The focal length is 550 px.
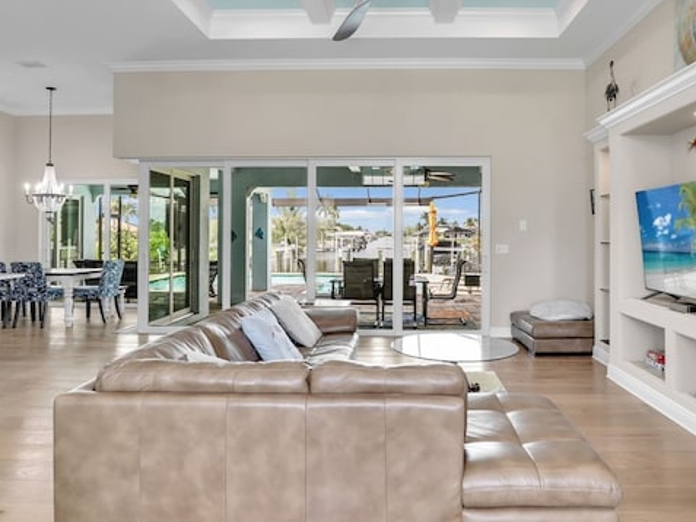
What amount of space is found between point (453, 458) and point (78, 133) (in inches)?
379

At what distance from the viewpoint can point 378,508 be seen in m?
2.07

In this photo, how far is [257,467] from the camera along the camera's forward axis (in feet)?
6.83

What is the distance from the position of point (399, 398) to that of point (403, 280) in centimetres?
490

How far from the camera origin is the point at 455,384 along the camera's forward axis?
2062 mm

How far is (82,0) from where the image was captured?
4.95 m

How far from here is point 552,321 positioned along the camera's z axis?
5859 millimetres

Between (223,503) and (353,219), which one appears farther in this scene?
(353,219)

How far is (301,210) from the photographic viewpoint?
7.02m

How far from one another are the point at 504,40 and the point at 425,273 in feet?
9.36

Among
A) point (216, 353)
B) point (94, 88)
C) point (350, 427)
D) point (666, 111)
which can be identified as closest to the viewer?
point (350, 427)

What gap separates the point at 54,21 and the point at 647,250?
19.4 ft

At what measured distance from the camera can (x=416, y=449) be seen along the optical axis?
80.3 inches

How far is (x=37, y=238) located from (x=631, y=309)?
9.31 m

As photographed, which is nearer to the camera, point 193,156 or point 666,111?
point 666,111

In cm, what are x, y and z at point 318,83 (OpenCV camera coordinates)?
(-35, -217, 667)

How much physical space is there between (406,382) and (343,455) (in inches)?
13.6

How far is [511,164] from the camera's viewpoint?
6589mm

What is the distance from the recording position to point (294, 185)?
7.00 metres

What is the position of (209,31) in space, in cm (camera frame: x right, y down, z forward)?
(-149, -248, 590)

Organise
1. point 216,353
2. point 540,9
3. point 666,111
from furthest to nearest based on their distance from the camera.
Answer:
point 540,9 > point 666,111 > point 216,353

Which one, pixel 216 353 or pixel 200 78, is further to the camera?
pixel 200 78

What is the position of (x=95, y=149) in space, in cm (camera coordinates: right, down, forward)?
(-436, -195, 968)
